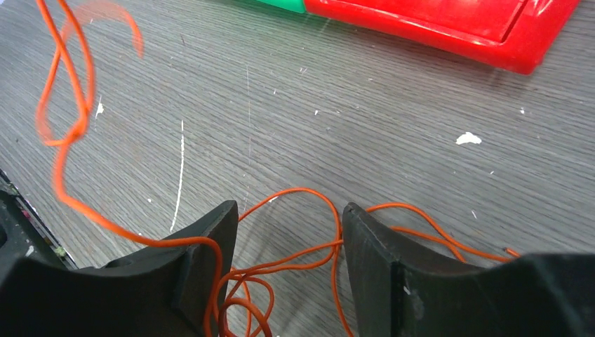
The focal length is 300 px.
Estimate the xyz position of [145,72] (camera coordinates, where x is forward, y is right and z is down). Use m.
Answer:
(0.254, -0.125, -0.084)

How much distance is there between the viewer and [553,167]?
13.3 centimetres

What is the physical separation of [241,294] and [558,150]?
16.8 cm

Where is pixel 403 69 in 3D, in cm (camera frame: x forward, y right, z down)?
(17.3, 6.2, -5.9)

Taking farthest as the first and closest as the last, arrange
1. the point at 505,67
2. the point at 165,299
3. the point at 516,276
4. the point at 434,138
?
the point at 434,138, the point at 505,67, the point at 165,299, the point at 516,276

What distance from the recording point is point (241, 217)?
7.03 inches

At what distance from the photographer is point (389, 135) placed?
0.536 ft

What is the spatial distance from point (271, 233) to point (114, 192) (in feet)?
0.434

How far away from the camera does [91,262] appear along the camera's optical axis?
0.209 m

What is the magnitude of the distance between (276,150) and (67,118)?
0.217 m

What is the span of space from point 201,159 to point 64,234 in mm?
126

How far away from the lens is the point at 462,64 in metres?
0.161

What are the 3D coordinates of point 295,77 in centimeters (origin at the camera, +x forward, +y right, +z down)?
(19.7, 0.1, -6.2)

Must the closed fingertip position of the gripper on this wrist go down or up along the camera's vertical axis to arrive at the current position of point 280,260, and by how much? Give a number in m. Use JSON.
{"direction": "down", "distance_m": 0.029}

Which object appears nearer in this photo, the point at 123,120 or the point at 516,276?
the point at 516,276

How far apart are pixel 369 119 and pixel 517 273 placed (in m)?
0.140

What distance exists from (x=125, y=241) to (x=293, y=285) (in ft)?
0.407

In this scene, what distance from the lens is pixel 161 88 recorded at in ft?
0.791

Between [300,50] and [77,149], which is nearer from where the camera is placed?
[300,50]

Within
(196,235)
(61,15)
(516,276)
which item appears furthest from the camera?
(61,15)

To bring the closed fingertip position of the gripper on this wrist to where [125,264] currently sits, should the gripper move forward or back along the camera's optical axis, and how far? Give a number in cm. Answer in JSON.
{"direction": "back", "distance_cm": 7.6}

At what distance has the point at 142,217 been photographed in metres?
0.205

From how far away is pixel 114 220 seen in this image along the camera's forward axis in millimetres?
214

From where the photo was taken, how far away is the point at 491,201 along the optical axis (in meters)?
0.137

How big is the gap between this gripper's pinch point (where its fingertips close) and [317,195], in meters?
0.024

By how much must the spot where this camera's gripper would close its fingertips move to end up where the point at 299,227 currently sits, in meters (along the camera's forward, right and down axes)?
(0.015, 0.006, 0.012)

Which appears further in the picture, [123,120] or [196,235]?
[123,120]
